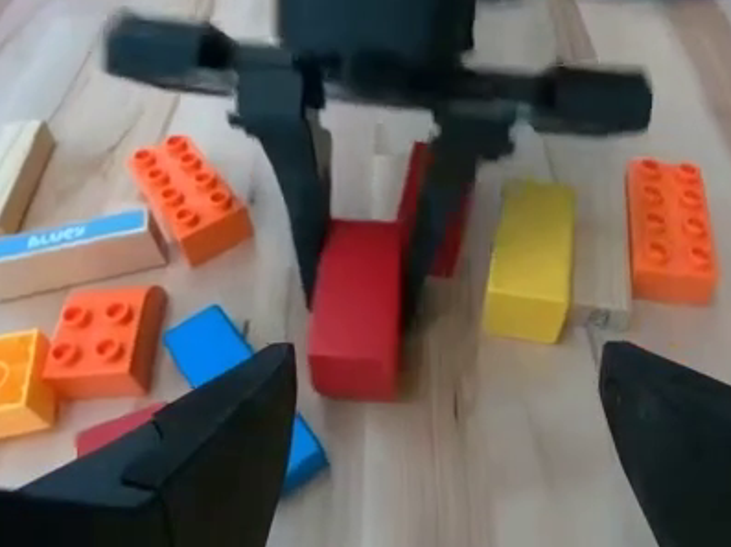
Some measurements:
Q: my fingertips and the orange block @ column 671, row 232, less than 30 centimetres apart?
A: Yes
Q: Can you tell me the distance from the gripper's fingers to the red block @ column 359, row 271? (Unit: cm)
A: 10.8 centimetres
Q: Give the lateral move that would center the gripper on the yellow block @ column 527, row 291. (Unit: cm)
A: Right: 3.8 centimetres
Q: If the gripper moves 6.1 centimetres in the direction it points, is it still short of the yellow block @ column 527, row 291, or not?
A: Yes
